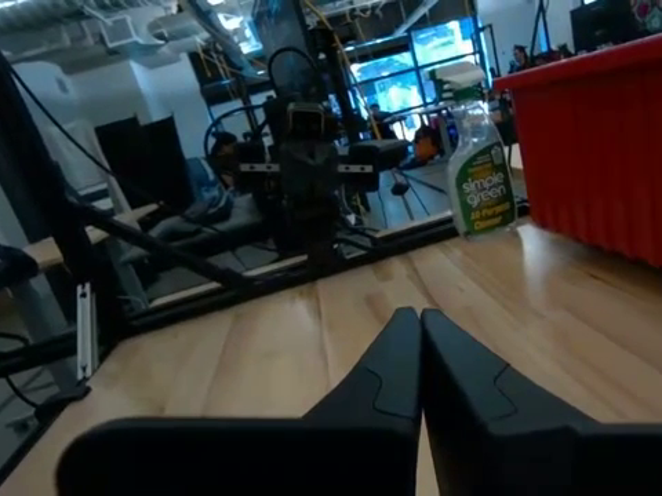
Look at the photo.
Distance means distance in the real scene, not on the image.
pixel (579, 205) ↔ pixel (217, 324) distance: 53.9 centimetres
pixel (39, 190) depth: 69.7 centimetres
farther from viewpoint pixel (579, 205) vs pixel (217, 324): pixel (217, 324)
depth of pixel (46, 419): 57.7 centimetres
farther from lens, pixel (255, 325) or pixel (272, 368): pixel (255, 325)
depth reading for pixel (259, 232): 116.1 centimetres
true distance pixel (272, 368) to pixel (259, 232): 67.3 centimetres
